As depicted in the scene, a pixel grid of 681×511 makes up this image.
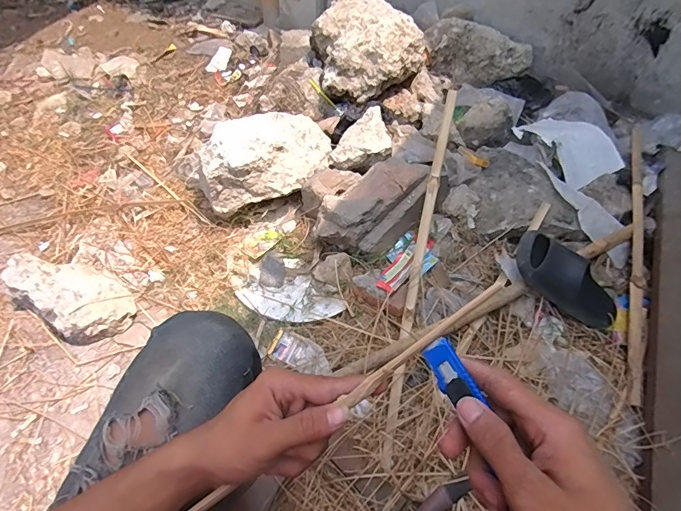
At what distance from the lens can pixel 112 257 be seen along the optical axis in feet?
3.478

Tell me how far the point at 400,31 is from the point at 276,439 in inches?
47.14

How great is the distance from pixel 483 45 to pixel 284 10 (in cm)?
78.8

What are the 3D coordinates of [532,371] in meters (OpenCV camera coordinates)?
(0.396, 0.240, 0.870)

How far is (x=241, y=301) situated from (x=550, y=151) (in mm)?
928

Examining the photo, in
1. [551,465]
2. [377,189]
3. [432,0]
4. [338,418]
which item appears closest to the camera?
[551,465]

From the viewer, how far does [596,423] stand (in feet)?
2.625

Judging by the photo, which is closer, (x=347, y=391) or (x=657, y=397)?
(x=347, y=391)

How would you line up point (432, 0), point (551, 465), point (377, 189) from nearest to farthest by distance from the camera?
point (551, 465), point (377, 189), point (432, 0)

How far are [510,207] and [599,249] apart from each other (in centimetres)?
22.6

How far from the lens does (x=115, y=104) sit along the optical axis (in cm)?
141.0

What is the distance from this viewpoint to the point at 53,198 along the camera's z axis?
118.1 cm

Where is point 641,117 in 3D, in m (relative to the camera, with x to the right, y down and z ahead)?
(0.946, -0.435, 1.327)

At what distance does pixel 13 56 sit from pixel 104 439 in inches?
72.53

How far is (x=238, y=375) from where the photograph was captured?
0.385m

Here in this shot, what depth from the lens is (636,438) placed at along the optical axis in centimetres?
75.6

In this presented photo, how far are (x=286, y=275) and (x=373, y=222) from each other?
10.06 inches

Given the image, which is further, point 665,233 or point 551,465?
point 665,233

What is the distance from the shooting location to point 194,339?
38.3cm

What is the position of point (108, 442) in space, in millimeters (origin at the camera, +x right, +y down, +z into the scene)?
(-200, 161, 354)

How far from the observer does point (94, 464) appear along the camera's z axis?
1.136 ft

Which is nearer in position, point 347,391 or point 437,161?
point 347,391

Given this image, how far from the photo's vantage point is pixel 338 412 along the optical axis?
0.308 m
